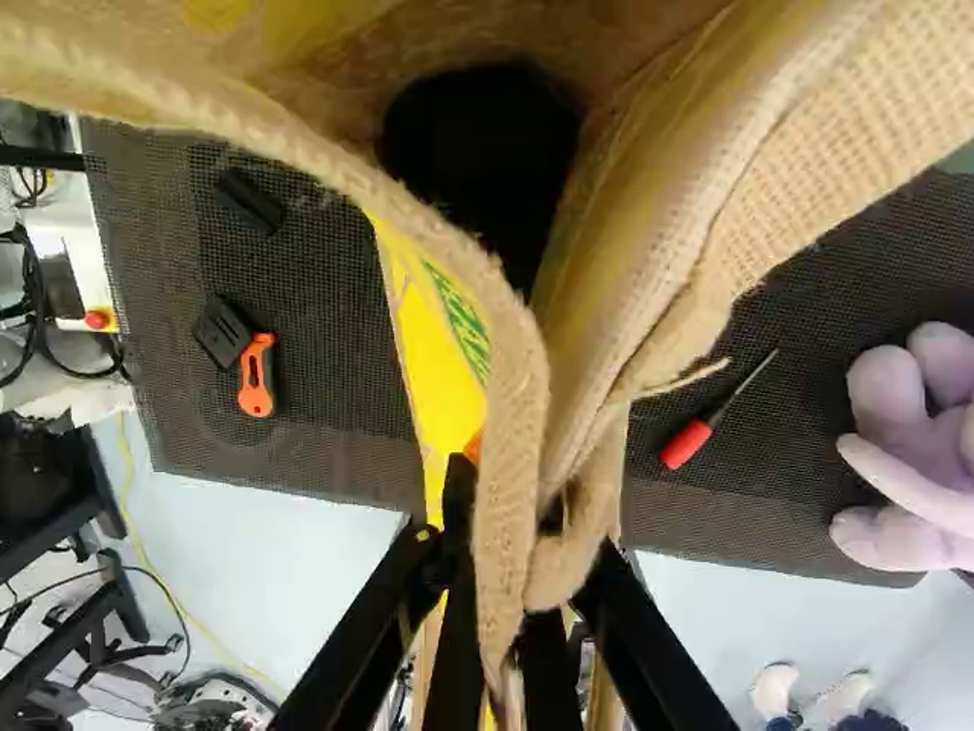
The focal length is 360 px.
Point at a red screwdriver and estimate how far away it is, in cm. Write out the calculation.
Pixel: (691, 437)
Edge pixels: (665, 464), (779, 350)
Span in the image = sqrt((779 - 665)^2 + (464 - 350)^2) = 161 px
True span: about 17.7 cm
Depth = focal length * true span / span in the image = 360 * 17.7 / 161 = 39.6 cm
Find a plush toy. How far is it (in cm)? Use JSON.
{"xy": [910, 533], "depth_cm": 37.7}
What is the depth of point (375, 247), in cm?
37.3
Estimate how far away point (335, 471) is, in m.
0.490
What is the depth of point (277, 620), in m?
1.599
